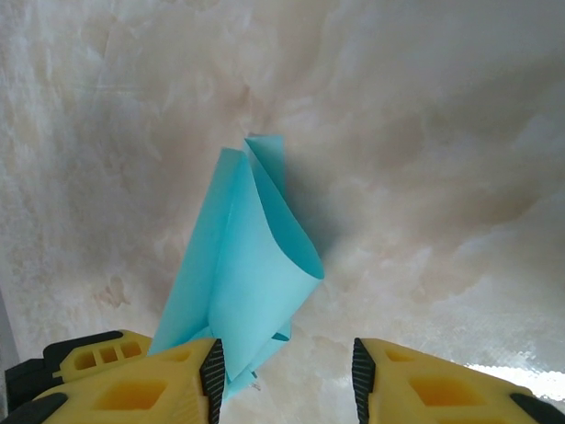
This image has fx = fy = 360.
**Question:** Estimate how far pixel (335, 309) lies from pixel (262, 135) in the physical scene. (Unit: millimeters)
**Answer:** Around 84mm, point to point.

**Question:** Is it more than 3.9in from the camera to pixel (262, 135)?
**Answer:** Yes.

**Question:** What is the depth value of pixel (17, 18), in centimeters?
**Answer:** 34.4cm.

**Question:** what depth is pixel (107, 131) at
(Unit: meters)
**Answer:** Its depth is about 0.265m.

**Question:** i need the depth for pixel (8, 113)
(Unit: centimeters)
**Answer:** It's roughly 42.3cm from the lens.

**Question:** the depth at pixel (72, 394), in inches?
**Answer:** Pixel (72, 394) sits about 2.6in away.

